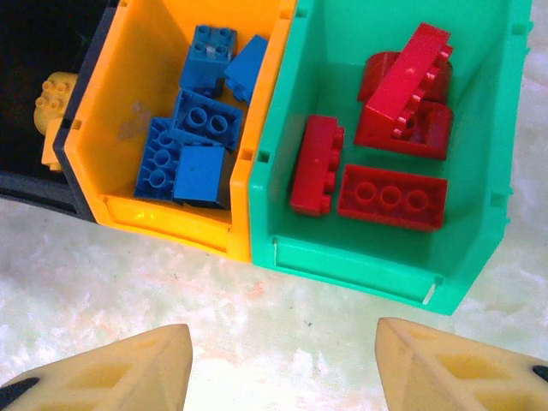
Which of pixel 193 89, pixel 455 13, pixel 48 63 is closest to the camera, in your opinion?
pixel 455 13

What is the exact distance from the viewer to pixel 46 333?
0.877 ft

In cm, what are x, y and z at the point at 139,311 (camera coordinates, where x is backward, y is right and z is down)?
(-25.5, -10.6, 8.1)

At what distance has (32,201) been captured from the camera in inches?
10.05

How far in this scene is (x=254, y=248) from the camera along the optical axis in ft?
0.664

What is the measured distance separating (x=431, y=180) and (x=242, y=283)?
14.6 cm

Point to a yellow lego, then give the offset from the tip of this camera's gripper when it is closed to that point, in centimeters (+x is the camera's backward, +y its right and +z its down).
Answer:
(54, 99), offset (-19.1, -19.3, -12.8)

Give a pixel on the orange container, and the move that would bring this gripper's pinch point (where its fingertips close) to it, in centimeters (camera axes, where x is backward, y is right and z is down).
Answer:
(163,217), offset (-12.6, -7.6, -2.9)

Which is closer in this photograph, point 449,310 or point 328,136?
point 449,310

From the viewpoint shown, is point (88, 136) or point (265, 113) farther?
point (88, 136)

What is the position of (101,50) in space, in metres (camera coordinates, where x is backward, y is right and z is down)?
(-0.215, -0.114, -0.102)

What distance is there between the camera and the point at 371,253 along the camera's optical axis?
22.7cm

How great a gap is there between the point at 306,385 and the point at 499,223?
15.6 centimetres

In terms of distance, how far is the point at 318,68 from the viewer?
9.11 inches

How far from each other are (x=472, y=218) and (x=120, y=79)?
228mm

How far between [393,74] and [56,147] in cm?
20.9

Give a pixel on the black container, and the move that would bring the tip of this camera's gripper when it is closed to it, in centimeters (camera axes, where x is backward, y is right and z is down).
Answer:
(35, 184), offset (-15.3, -18.1, -5.3)

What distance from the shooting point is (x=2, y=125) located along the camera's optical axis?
0.271 m

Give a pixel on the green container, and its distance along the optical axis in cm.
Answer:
(360, 257), 18.8 cm

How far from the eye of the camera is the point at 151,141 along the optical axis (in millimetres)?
257

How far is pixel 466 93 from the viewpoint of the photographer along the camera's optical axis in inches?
8.41
